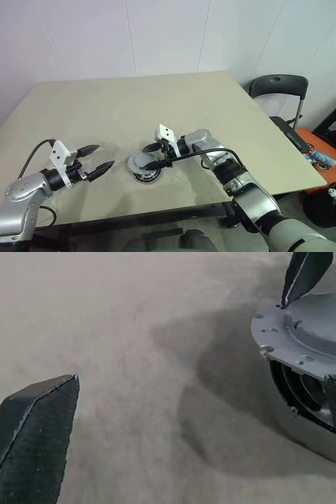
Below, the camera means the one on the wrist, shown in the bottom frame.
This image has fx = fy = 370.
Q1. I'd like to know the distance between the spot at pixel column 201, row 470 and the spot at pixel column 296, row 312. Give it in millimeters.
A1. 93

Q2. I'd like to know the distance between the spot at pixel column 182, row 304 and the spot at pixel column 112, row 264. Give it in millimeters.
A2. 94

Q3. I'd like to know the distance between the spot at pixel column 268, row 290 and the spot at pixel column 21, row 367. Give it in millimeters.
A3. 197

